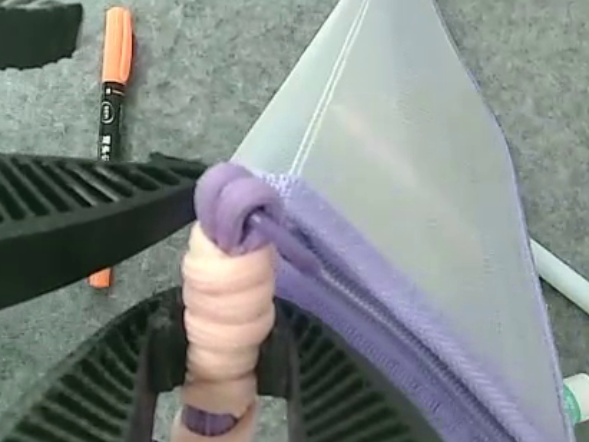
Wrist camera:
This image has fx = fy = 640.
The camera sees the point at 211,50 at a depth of 331 mm.
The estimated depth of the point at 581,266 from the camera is 329 mm.
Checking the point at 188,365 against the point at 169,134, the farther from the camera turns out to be the point at 169,134.
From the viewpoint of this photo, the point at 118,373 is 102 mm away.
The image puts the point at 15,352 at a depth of 294 mm.
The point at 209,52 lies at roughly 330 mm from the camera.
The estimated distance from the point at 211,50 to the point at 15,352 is 175 mm.
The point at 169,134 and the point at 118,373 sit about 231 mm from each other.
